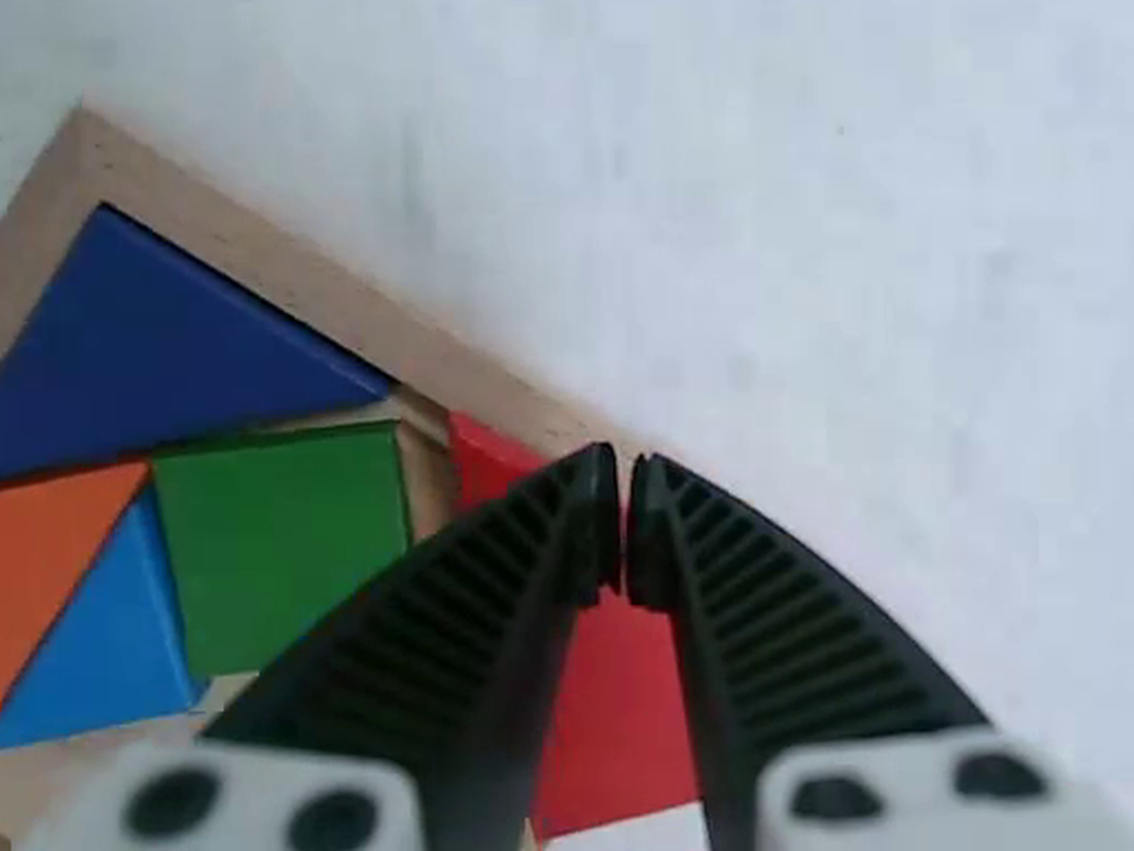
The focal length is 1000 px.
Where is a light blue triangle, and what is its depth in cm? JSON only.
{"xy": [102, 657], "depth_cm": 15.9}
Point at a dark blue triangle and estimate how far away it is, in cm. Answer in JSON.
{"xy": [140, 342], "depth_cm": 14.8}
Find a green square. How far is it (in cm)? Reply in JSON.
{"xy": [286, 530], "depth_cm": 15.3}
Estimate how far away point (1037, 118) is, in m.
0.15
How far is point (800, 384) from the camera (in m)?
0.16
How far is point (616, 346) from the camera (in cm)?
15.8
